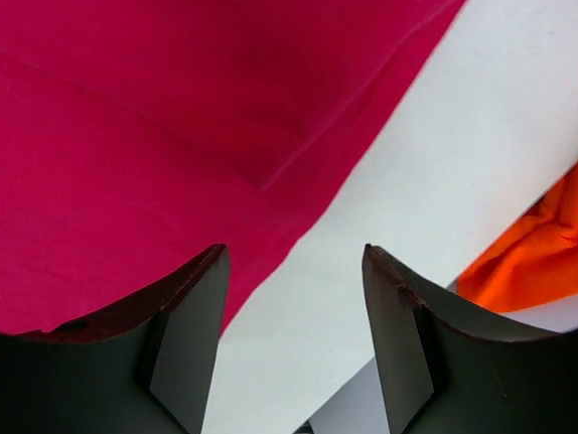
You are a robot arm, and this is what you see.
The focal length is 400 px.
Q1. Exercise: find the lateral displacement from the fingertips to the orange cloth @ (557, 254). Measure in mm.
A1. right 224

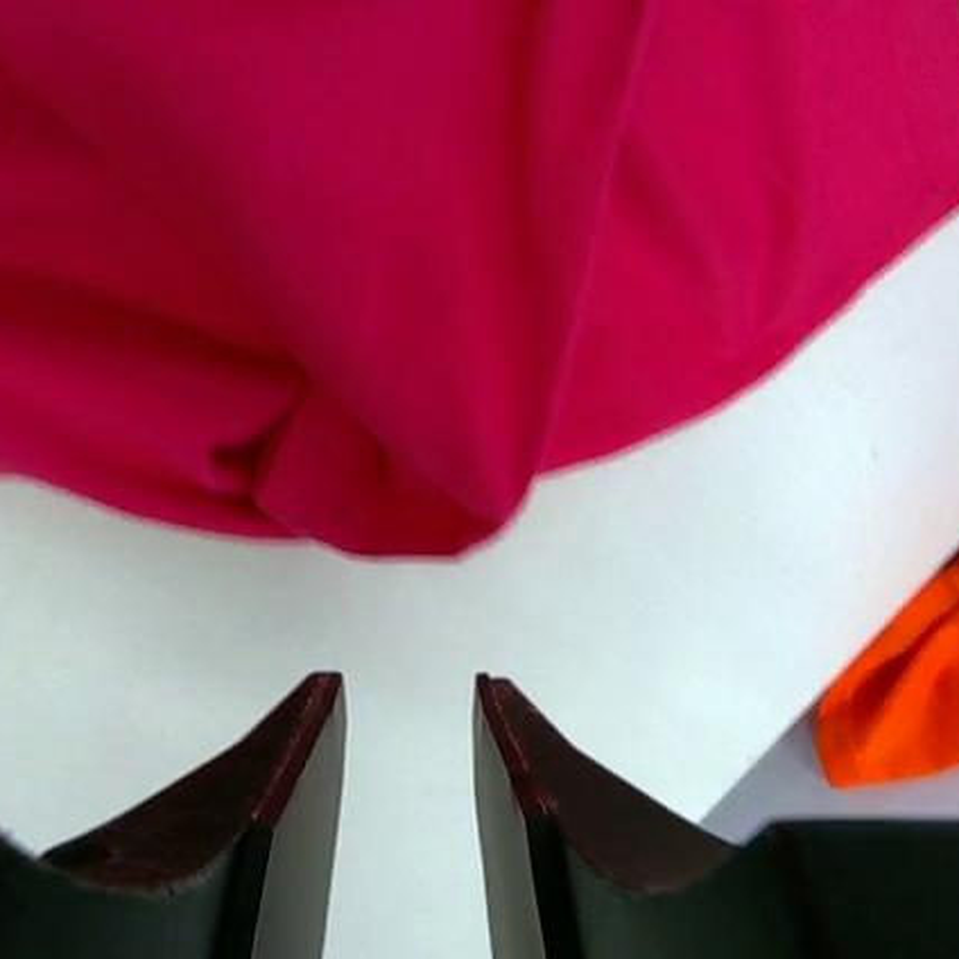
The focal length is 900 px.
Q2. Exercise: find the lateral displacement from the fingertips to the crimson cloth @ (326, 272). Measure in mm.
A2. left 16

